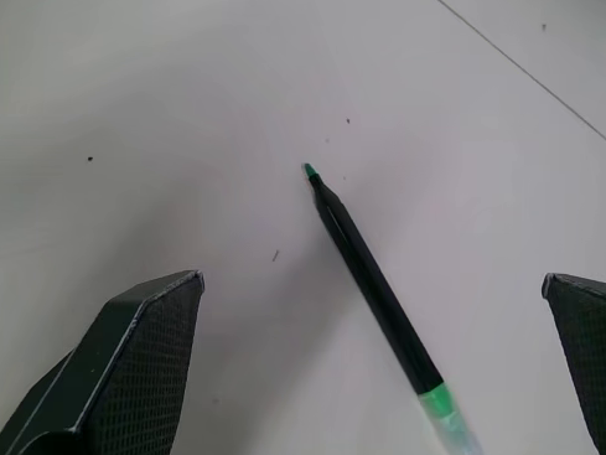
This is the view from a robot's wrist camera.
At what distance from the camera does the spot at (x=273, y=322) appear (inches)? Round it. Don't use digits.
six inches
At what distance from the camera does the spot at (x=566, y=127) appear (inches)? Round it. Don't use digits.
eleven inches
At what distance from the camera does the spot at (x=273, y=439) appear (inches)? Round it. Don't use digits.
six inches
